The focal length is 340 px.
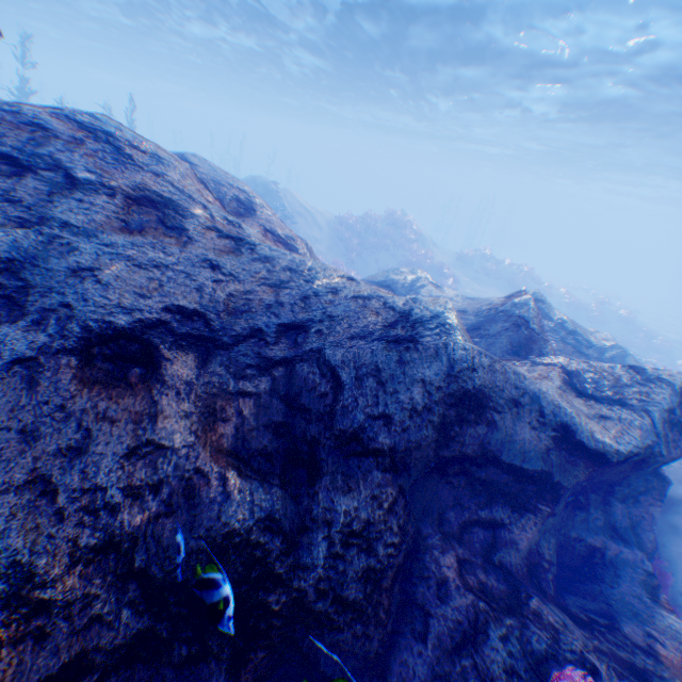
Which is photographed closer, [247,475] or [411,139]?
[247,475]

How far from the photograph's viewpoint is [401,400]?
3.62 m

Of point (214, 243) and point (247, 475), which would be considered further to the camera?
point (214, 243)

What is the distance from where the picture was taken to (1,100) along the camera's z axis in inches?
156

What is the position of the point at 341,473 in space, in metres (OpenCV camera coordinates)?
(0.01, 1.31, 3.37)

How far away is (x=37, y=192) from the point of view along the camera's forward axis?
334 cm

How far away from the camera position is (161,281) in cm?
350

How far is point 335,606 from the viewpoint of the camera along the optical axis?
2949 millimetres

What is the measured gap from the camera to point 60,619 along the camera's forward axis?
2.15 meters

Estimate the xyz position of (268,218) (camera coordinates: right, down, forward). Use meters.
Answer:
(-1.50, -2.50, 6.99)

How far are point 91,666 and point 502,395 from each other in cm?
446

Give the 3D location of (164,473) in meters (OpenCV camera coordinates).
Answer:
(-1.42, 1.07, 2.74)

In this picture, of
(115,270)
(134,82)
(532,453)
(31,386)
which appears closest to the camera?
(31,386)

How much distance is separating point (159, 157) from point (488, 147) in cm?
4423

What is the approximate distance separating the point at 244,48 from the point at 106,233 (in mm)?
29552

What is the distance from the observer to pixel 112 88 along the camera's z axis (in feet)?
222

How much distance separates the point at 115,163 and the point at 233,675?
5213mm

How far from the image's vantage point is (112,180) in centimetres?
381

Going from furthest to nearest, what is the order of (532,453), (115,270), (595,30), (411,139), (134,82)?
(134,82), (411,139), (595,30), (532,453), (115,270)

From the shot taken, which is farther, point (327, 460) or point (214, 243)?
point (214, 243)

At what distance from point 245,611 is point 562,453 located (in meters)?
4.08

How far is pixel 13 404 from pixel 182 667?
230 centimetres

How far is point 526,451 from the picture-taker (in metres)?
4.33
